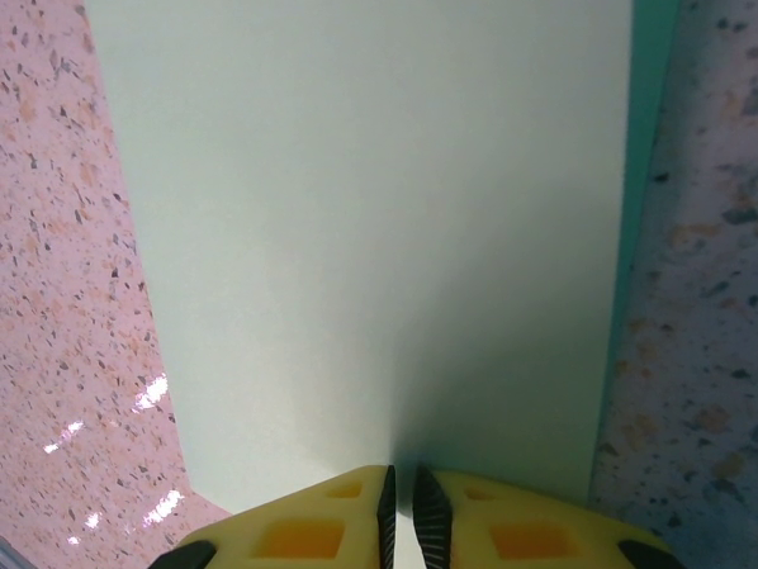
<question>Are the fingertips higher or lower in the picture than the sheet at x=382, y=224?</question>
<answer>lower</answer>
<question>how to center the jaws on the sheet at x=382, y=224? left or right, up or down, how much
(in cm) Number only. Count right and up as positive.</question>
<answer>-0.5, +5.0</answer>
